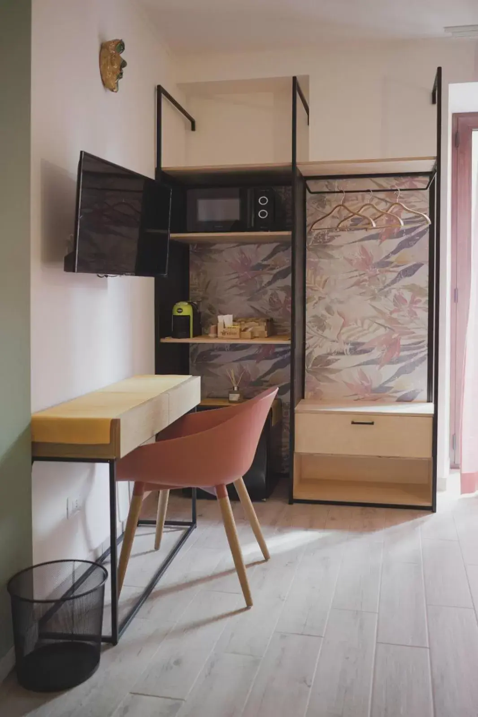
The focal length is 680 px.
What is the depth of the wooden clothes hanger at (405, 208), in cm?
370.1
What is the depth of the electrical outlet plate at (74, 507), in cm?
270.5
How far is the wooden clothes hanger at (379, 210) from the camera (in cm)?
374.2
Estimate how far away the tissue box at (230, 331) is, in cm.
393.2
